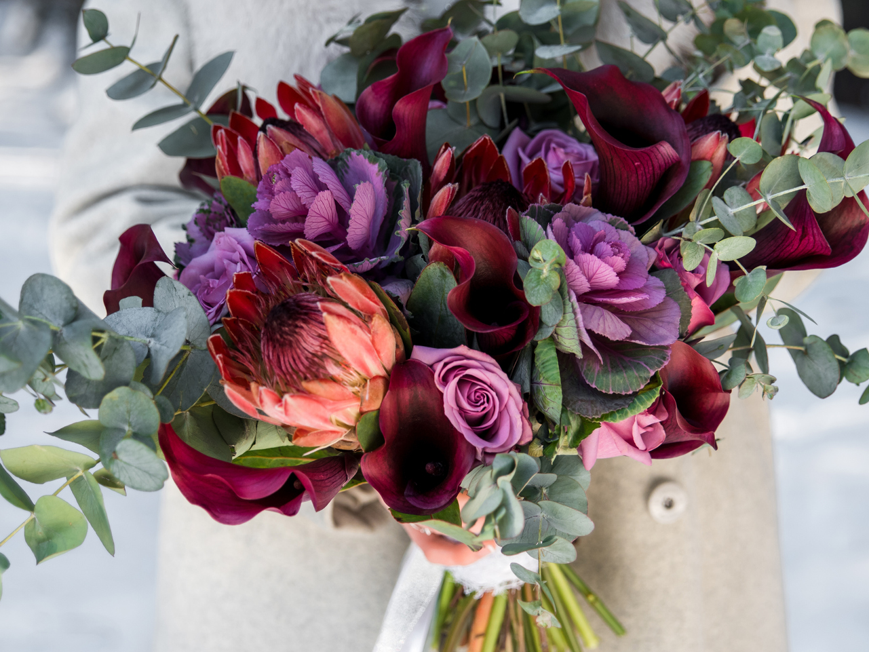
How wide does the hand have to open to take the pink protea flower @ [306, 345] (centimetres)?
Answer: 10.6 centimetres
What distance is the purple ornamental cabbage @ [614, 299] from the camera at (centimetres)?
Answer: 67.3 centimetres
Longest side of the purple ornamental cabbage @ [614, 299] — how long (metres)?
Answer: 0.090 metres
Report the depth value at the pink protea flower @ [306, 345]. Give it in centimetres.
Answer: 67.2 centimetres
